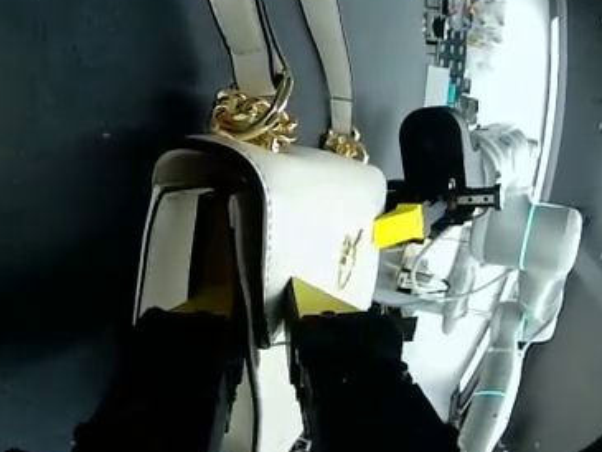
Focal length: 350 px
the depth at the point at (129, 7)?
It's roughly 7.4 cm from the lens.
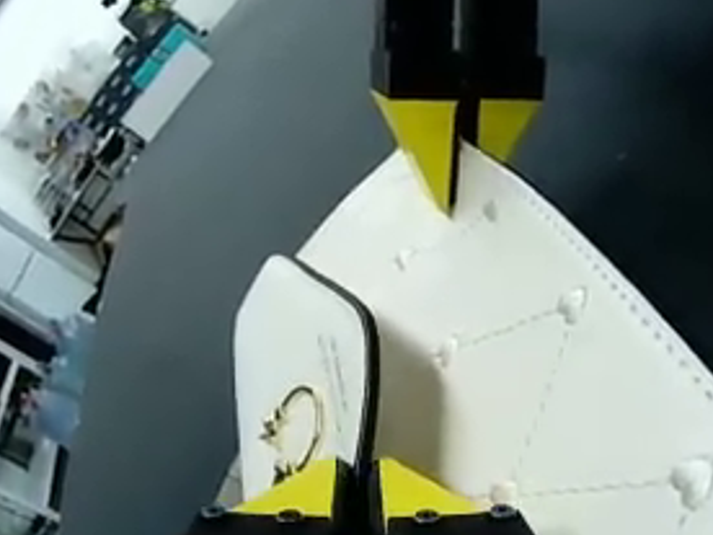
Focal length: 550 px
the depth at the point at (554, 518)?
It's roughly 10.1 cm from the lens.
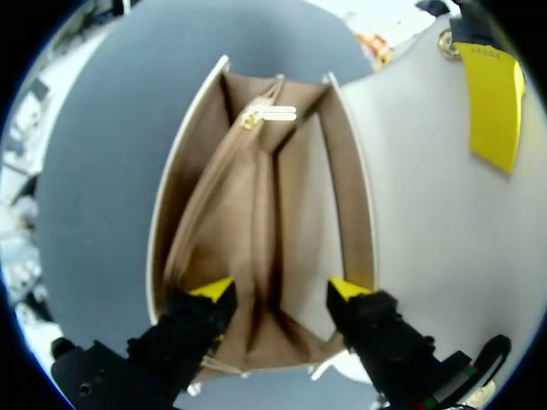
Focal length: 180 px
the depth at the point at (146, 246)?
It's roughly 13.8 cm from the lens.
